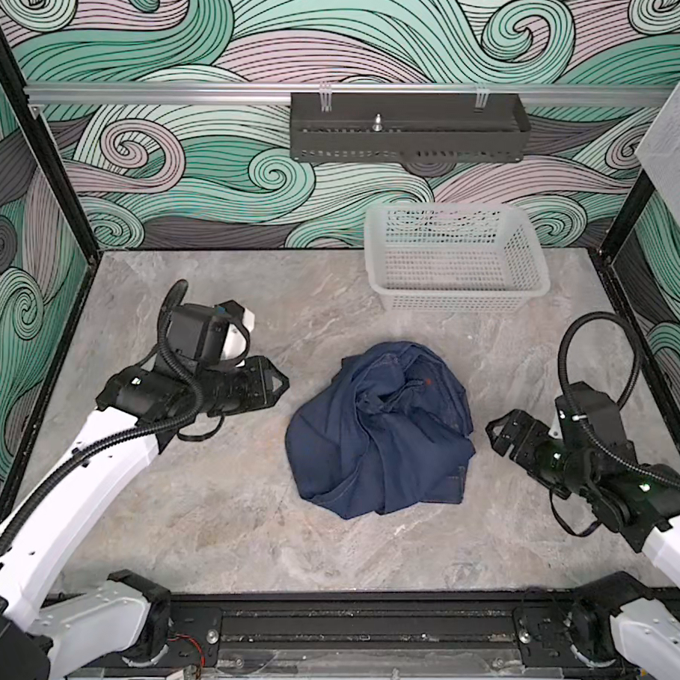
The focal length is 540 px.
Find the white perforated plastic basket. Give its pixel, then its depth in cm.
(421, 256), 123.9 cm
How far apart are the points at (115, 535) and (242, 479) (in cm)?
20.8
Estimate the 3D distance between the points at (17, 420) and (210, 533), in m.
0.43
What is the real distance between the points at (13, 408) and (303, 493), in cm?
55.0
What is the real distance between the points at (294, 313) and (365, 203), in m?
0.30
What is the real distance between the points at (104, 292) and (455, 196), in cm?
79.1
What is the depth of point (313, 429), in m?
0.93
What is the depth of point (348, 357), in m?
1.05
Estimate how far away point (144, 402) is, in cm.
53.1
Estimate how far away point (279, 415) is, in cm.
96.8
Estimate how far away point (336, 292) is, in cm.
117.6
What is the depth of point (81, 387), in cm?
102.1
